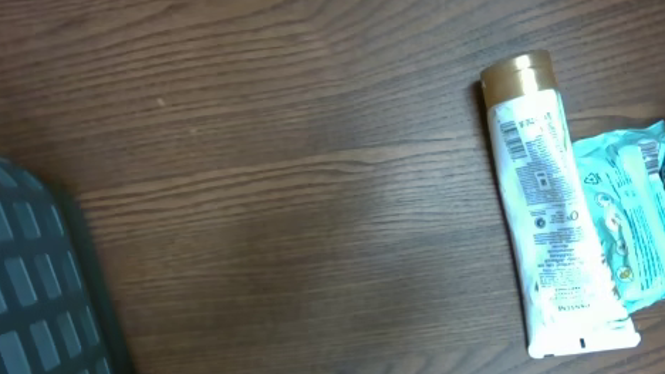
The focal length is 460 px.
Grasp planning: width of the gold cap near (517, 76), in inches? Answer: 1in wide.
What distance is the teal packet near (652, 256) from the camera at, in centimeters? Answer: The camera is 32cm from the teal packet near (652, 256).
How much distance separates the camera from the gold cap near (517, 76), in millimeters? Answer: The depth is 295mm.
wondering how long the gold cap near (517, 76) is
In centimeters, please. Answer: Roughly 4cm.
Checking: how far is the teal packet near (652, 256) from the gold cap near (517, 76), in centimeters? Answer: Approximately 16cm.
